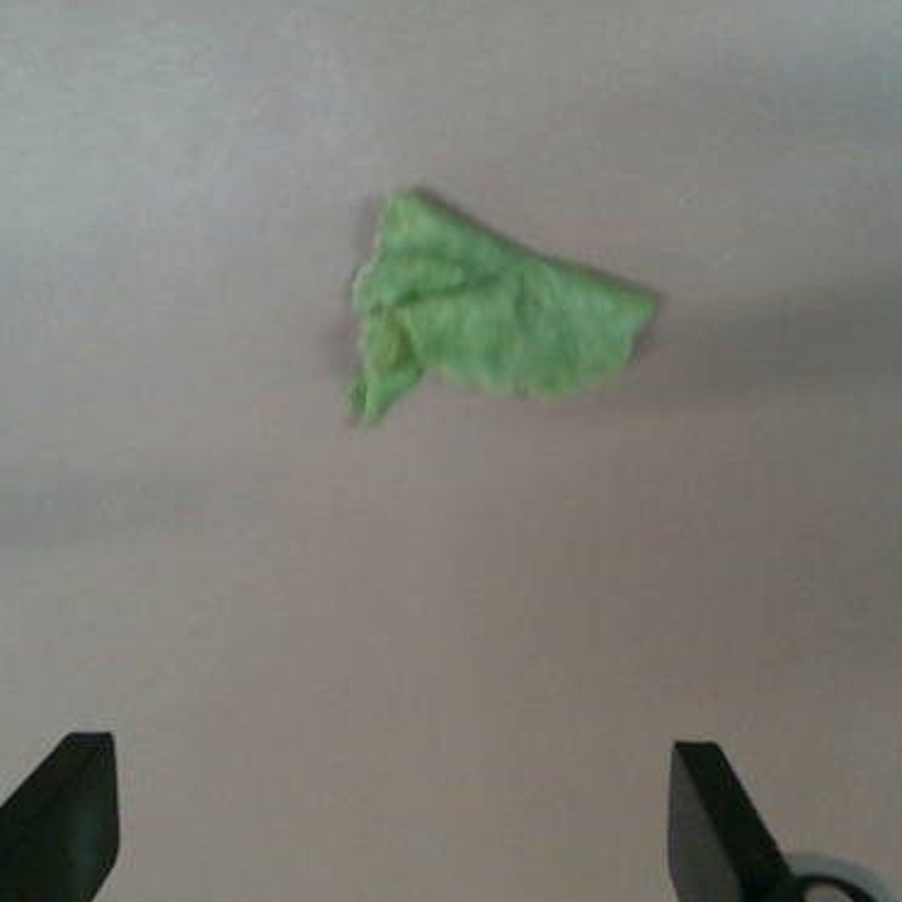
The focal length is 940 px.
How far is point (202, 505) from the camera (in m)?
0.414
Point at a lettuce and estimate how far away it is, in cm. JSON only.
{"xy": [493, 311], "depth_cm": 37.5}
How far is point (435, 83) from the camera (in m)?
0.359
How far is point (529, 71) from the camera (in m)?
0.356
